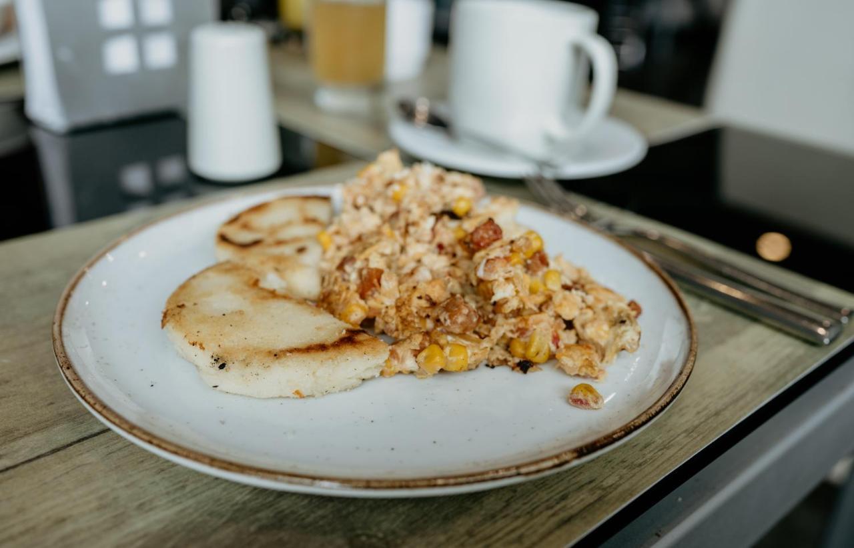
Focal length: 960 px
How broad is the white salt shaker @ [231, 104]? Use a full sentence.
To grasp the white salt shaker @ [231, 104], the gripper must open about 4.7 centimeters.
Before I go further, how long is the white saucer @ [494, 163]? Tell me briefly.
End to end, the white saucer @ [494, 163] spans about 15.4 centimeters.
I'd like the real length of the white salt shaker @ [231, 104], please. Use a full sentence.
The true length of the white salt shaker @ [231, 104], not its pixel size, is 8.9 centimeters.
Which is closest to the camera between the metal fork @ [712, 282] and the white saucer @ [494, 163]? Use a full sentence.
Of the white saucer @ [494, 163] and the metal fork @ [712, 282], the one nearer the lens is the metal fork.
